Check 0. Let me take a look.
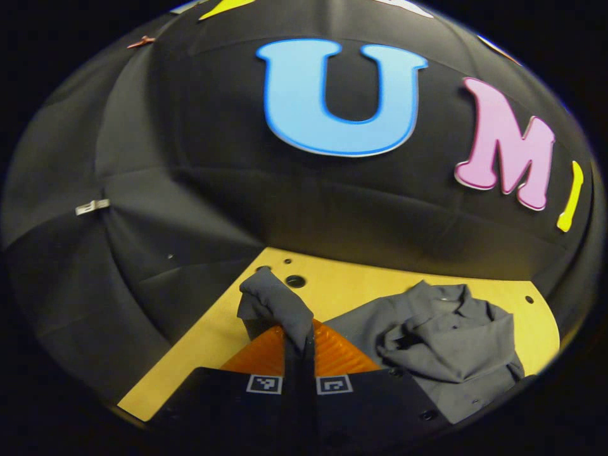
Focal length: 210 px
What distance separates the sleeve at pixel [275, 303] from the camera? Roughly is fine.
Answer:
The camera is 0.14 m from the sleeve at pixel [275, 303].
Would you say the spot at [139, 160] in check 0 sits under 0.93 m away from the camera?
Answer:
yes
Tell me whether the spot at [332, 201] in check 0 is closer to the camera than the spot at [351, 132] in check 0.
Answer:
no
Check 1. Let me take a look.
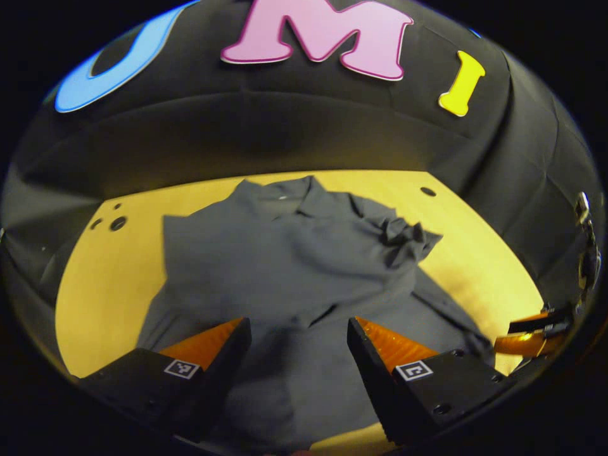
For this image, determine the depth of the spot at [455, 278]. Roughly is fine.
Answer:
I'd say 0.30 m.
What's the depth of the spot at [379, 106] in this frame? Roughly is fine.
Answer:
Its depth is about 0.36 m.
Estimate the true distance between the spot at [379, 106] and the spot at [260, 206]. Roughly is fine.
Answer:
It's about 0.38 m.
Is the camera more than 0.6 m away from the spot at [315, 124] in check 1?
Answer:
no
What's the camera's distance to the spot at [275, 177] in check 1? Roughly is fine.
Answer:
Around 0.50 m.
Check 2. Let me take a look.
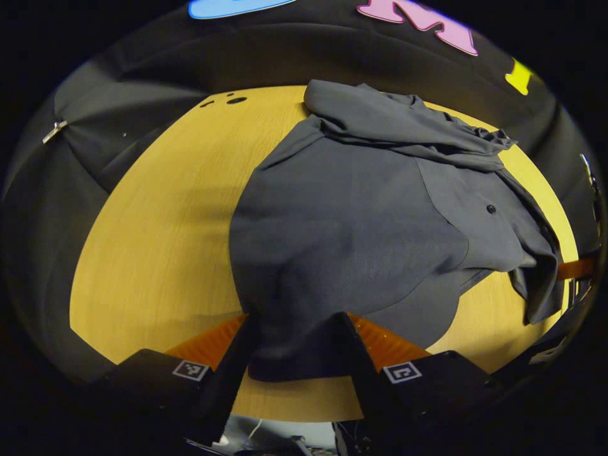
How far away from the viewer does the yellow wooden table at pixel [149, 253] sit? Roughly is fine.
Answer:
Estimated at 0.16 m.
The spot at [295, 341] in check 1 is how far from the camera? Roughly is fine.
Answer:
0.20 m, roughly.
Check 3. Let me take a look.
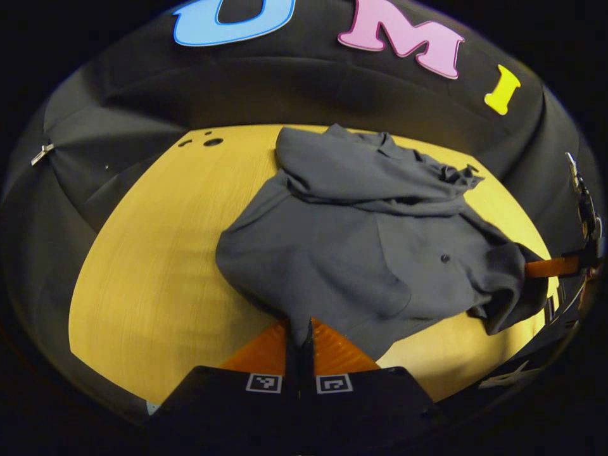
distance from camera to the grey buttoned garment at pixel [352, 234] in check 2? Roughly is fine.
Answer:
The depth is 0.17 m.
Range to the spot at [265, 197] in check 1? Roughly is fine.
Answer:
About 0.43 m from the camera.
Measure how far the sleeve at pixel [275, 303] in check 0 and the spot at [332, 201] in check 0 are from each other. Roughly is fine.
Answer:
~0.34 m
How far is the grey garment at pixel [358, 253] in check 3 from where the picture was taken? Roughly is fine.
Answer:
It's 0.23 m away.
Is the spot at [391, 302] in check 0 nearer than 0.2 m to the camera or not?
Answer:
no
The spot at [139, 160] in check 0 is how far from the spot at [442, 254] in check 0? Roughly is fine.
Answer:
I'd say 0.87 m.
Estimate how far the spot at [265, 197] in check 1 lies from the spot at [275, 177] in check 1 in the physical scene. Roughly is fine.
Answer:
Around 0.10 m, point to point.
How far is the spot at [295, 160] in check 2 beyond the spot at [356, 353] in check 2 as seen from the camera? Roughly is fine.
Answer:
Depth difference is 0.15 m.
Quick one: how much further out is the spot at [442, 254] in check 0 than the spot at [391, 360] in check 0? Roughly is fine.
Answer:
The spot at [442, 254] in check 0 is farther by 0.20 m.
